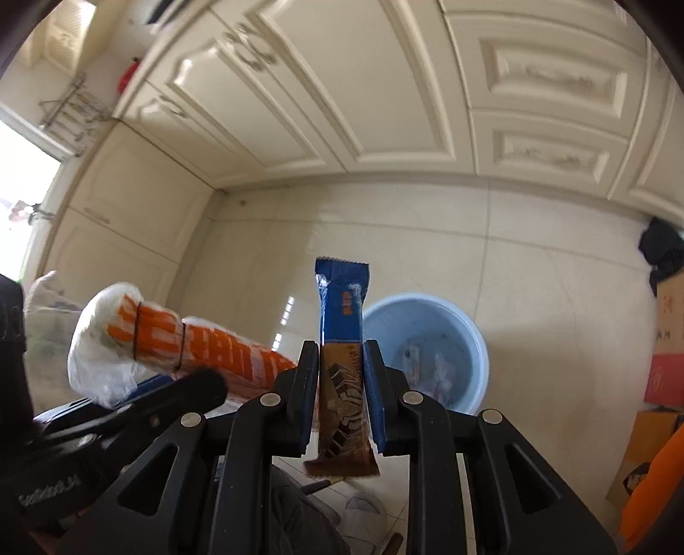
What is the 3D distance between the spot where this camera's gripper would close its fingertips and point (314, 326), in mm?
631

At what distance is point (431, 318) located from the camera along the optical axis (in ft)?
1.587

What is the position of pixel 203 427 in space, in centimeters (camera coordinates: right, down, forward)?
(-3.9, 4.3, 6.2)

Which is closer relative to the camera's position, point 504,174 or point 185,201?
point 504,174

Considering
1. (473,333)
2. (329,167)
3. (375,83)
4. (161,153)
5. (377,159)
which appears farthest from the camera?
(161,153)

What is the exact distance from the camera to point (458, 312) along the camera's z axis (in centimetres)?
35.6

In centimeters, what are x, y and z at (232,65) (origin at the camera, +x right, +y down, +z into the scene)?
(-24.3, -50.8, 43.1)

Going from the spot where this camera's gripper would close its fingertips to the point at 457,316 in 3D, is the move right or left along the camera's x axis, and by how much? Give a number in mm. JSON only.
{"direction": "right", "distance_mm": 180}

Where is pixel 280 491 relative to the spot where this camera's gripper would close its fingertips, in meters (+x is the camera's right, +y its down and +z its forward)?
(-0.076, 0.252, 0.140)

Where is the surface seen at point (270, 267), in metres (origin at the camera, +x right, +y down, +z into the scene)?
(-0.228, -0.044, 0.908)

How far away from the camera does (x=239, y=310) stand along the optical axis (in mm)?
913

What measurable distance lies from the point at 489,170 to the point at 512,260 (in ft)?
0.777

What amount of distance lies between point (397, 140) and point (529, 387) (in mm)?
673

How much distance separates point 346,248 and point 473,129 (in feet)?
1.613

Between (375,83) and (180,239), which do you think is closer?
(375,83)

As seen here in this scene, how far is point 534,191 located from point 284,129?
29.04 inches

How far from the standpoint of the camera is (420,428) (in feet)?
0.204

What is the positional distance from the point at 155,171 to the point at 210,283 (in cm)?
58.3

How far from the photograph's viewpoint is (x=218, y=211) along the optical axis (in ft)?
3.975

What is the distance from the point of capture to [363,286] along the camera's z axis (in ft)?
0.437

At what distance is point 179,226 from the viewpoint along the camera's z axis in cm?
107.2

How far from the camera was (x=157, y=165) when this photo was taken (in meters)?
0.896

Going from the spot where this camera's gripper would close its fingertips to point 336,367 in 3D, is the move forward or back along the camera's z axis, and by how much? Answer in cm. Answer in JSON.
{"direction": "back", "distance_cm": 2.4}

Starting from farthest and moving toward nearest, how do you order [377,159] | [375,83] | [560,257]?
1. [377,159]
2. [560,257]
3. [375,83]

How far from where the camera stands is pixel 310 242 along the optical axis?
861 millimetres

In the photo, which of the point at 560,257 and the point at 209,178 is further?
the point at 209,178

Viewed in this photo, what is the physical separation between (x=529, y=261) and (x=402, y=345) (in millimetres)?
389
